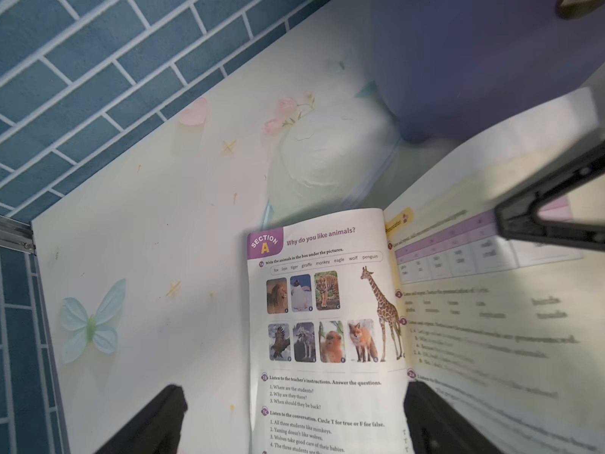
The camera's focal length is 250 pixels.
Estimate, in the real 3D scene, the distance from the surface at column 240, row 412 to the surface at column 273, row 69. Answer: Approximately 42.9 cm
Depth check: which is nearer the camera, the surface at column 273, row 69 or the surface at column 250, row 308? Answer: The surface at column 250, row 308
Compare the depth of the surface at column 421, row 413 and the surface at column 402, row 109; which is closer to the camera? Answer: The surface at column 421, row 413
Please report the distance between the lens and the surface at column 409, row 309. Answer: Approximately 22.0 cm
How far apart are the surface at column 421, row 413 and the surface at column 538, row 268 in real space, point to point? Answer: Approximately 10.6 cm
